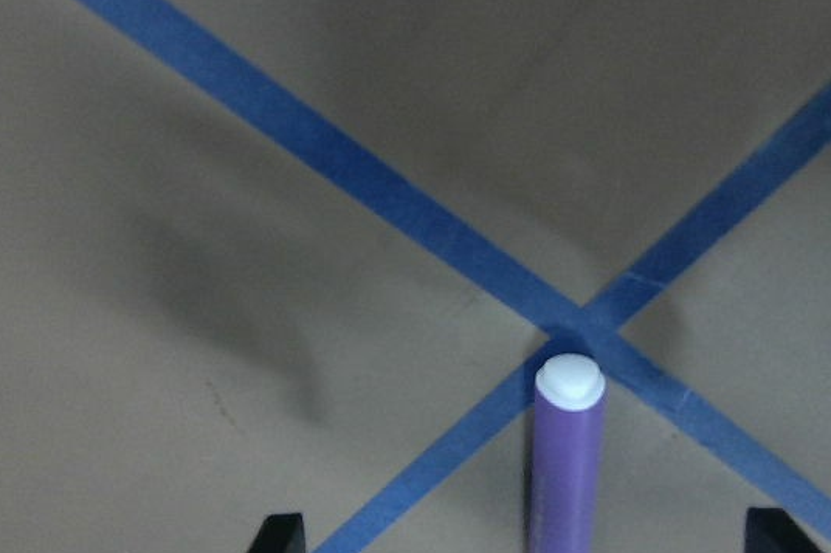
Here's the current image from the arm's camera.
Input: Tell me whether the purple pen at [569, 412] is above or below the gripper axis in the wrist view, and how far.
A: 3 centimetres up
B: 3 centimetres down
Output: A
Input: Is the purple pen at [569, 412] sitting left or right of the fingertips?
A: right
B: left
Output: A
